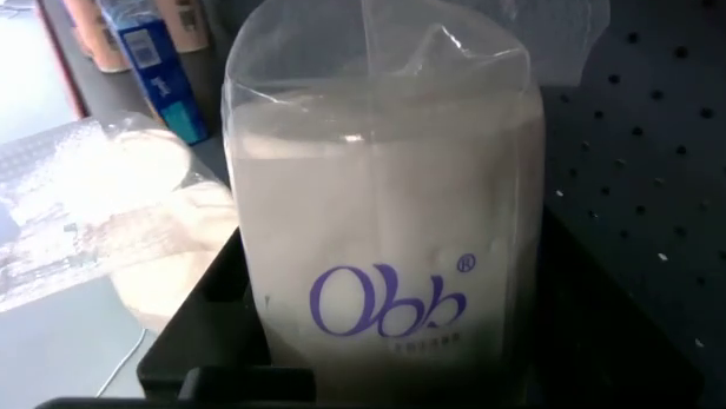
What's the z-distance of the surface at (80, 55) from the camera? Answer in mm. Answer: 734 millimetres
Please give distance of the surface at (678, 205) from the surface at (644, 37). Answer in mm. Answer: 109 millimetres
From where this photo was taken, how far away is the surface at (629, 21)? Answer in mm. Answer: 232 millimetres
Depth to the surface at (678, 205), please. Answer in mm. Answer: 245 millimetres
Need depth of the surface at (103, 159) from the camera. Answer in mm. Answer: 230 millimetres
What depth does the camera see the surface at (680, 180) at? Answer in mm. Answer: 241 millimetres
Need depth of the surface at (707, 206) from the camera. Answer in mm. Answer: 233 millimetres
